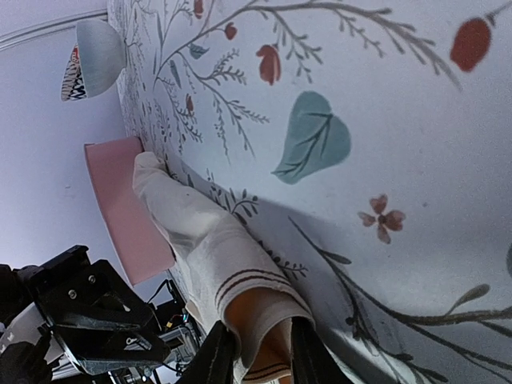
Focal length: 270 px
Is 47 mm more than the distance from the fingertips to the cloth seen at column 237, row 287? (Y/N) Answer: Y
